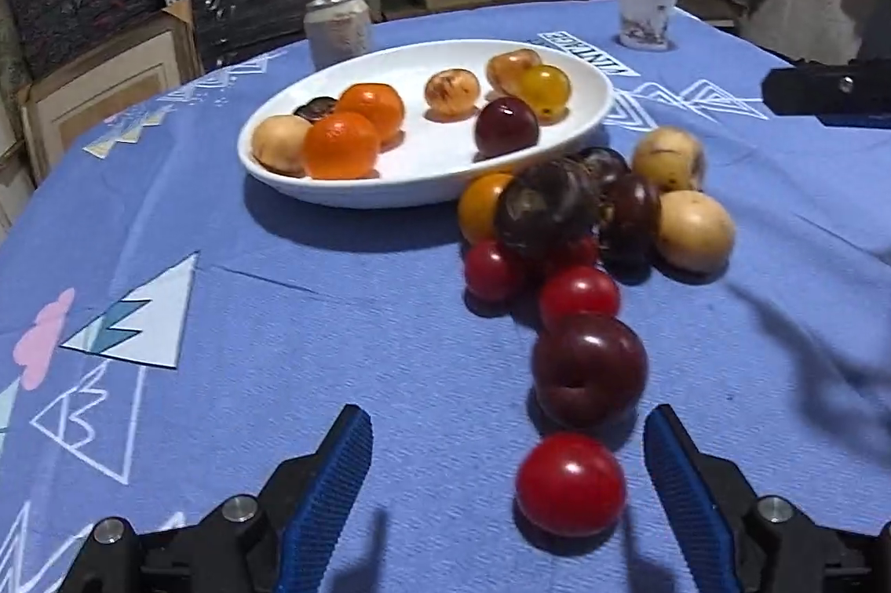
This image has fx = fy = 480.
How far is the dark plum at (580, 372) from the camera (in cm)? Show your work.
Actual span ≈ 3.7 cm
Edge pixels: (532, 372), (648, 372)
Span in the image = 648 - 532 = 116 px
Depth = focal length * actual span / span in the image = 480 * 3.7 / 116 = 15.3 cm
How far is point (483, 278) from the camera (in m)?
0.20
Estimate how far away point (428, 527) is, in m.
0.14
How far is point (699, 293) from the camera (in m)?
0.21
